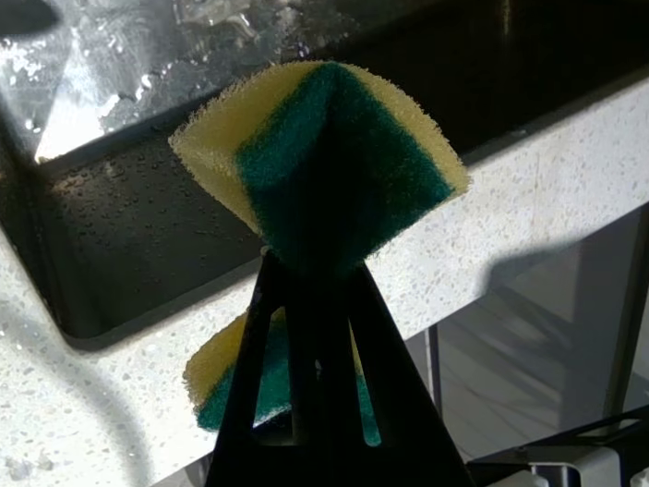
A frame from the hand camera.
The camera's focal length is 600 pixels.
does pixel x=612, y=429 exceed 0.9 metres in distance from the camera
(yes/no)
No
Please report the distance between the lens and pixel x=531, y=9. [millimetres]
About 522 millimetres from the camera.
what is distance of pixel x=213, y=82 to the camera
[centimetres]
The camera is 46.6 centimetres from pixel x=213, y=82.
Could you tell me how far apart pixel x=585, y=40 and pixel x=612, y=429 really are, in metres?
I get 0.362 metres.
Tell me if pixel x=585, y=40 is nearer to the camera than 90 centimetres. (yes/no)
Yes
